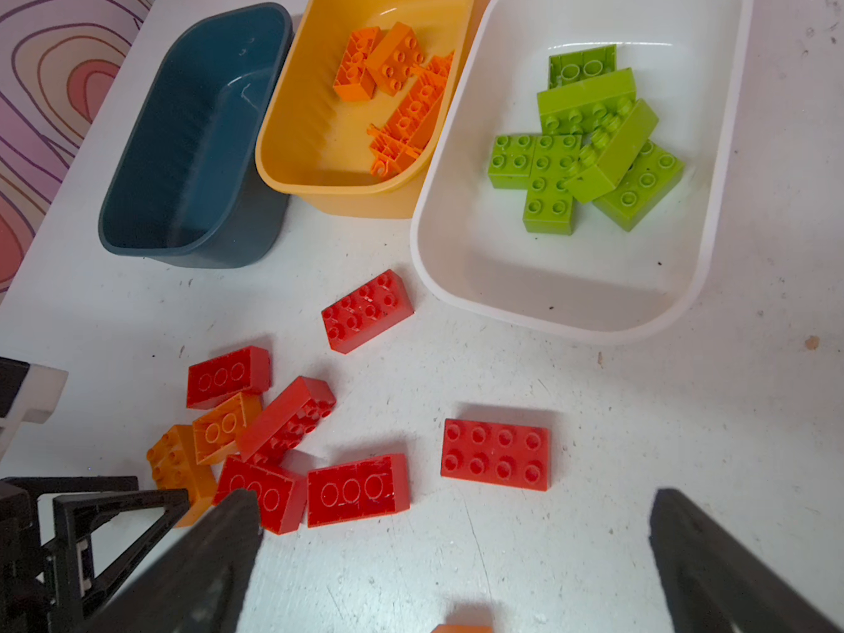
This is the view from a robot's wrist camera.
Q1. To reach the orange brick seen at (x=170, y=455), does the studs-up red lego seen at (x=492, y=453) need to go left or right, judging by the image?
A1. left

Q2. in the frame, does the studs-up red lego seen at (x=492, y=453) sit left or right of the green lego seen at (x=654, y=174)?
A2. left

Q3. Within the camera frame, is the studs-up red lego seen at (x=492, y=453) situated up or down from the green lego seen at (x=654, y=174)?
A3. down

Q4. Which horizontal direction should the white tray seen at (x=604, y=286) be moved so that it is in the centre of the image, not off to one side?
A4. left

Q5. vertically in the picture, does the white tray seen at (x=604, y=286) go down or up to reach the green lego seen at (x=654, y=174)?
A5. up

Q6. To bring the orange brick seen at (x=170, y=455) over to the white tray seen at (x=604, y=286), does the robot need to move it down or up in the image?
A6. up

